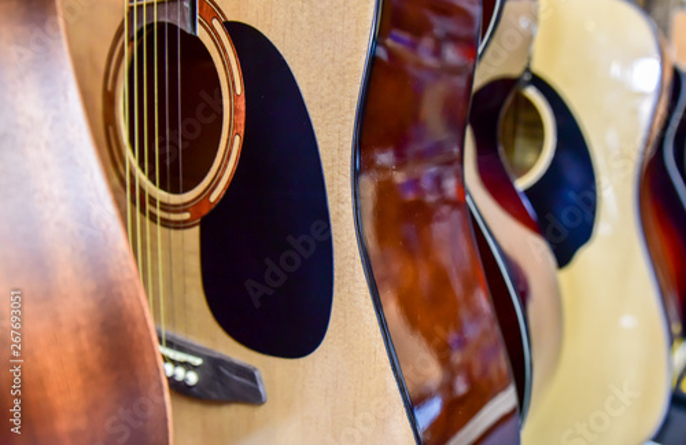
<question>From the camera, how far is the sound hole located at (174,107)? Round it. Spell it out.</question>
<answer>Fifty-six centimetres</answer>
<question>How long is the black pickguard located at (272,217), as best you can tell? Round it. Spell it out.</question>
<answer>Eighteen centimetres</answer>
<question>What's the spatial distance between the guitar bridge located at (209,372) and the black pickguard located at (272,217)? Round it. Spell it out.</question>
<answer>Eleven centimetres</answer>
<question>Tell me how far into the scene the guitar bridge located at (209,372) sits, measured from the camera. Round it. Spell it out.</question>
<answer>Fifty-four centimetres</answer>
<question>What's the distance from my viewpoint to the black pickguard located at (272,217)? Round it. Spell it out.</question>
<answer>Fifty centimetres</answer>
